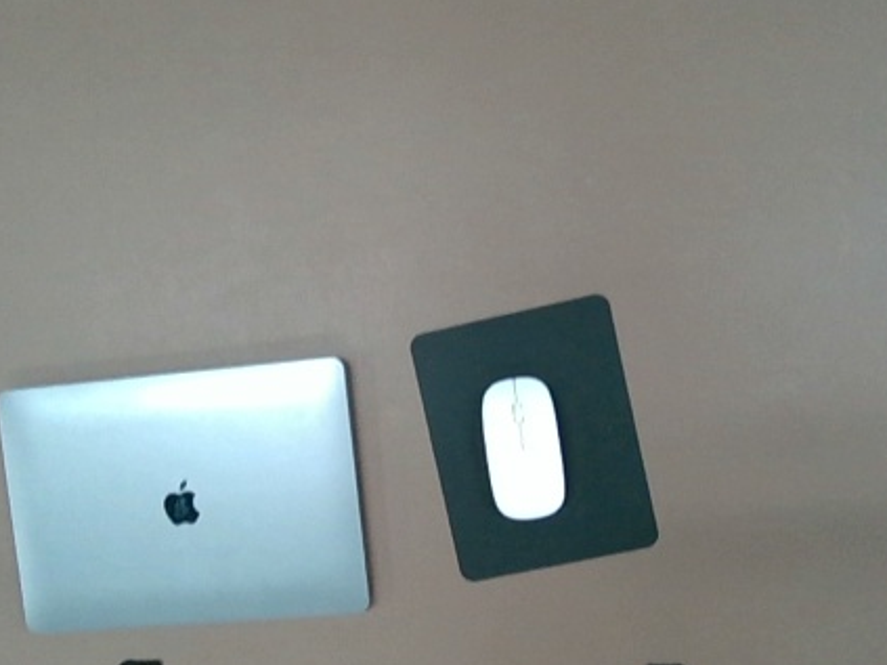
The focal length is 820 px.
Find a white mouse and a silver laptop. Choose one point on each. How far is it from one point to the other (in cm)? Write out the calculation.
White mouse: pixel (521, 433), depth: about 64.6 cm
Silver laptop: pixel (185, 496), depth: about 68.0 cm
Difference across the image: about 28.3 cm
Depth difference = 68.0 - 64.6 = 3.4 cm
Total distance = sqrt(difference across the image^2 + depth difference^2) = sqrt(28.3^2 + 3.4^2) = 28.5 cm
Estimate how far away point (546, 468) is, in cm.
64.5
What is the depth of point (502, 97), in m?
0.653
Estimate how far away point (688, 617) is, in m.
0.663
